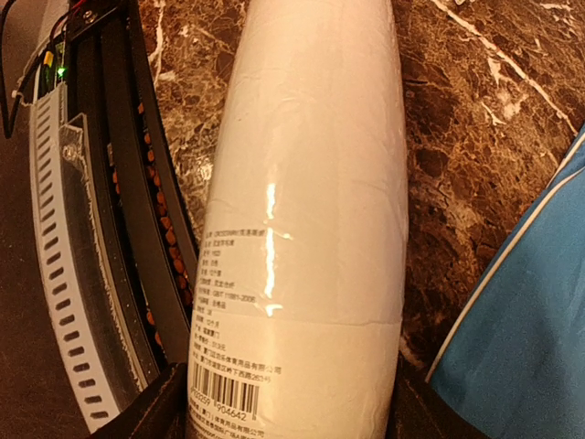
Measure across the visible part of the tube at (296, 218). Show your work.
Physical size: about 5.5 cm
Edge pixels: (207, 213), (406, 226)
Size in pixels = sqrt((406 - 207)^2 + (226 - 213)^2) = 199 px
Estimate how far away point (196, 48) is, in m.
0.18
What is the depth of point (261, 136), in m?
0.08
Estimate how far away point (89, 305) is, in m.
0.16
